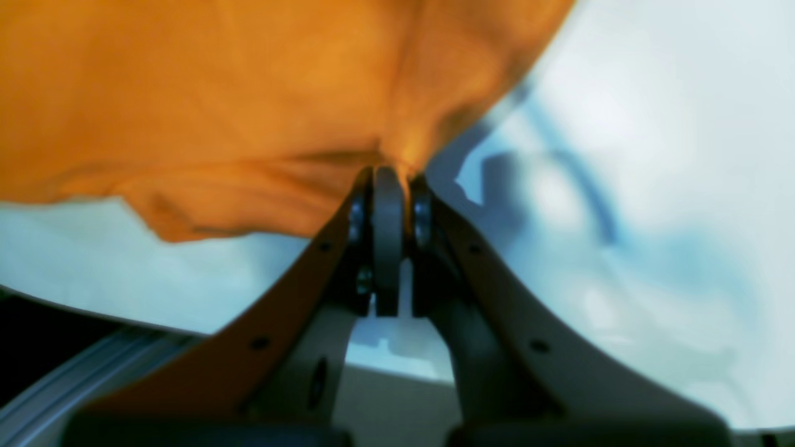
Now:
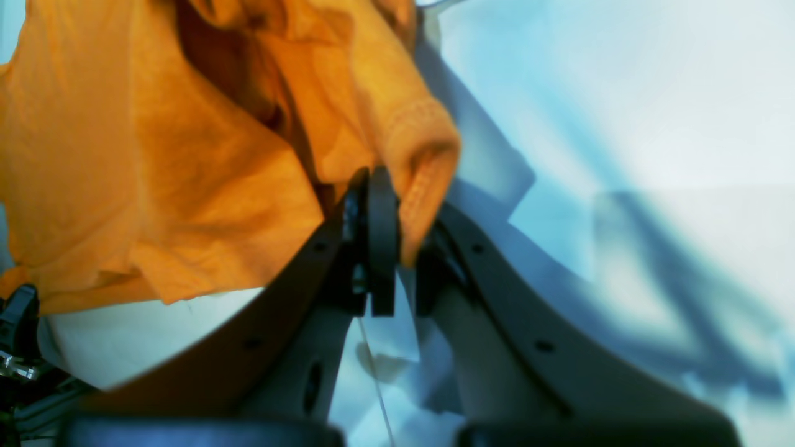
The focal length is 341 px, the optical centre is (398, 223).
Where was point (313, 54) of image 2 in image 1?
out of view
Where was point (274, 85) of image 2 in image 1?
out of view
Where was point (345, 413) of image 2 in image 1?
hidden
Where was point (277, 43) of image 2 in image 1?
out of view
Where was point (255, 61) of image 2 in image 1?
out of view
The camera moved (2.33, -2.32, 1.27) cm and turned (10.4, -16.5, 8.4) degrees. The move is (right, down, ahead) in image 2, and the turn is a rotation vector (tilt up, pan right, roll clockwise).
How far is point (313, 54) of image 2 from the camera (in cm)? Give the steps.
Match in image 1: out of view, so can't triangulate
Estimated depth ≈ 12.5 cm
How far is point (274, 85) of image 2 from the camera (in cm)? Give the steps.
Match in image 1: out of view, so can't triangulate
Estimated depth ≈ 13.6 cm
